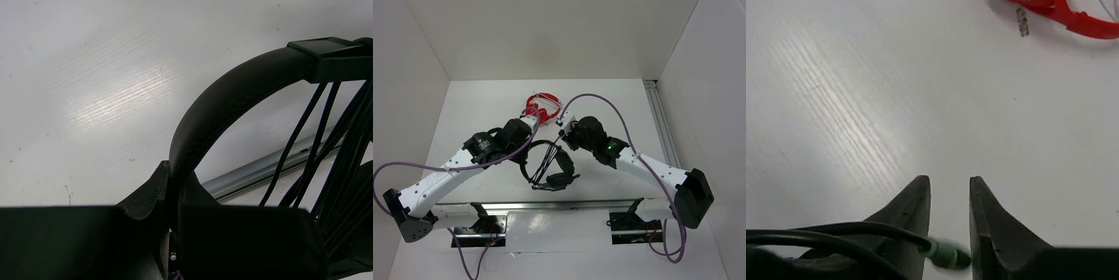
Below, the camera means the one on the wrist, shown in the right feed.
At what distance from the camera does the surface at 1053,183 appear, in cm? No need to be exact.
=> 34
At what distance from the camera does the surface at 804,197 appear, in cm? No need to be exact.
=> 32
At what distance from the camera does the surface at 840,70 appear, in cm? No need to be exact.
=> 34
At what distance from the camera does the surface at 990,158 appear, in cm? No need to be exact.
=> 34
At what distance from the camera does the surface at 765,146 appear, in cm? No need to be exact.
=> 32
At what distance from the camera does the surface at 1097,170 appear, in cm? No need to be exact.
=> 34
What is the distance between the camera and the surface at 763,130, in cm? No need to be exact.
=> 32
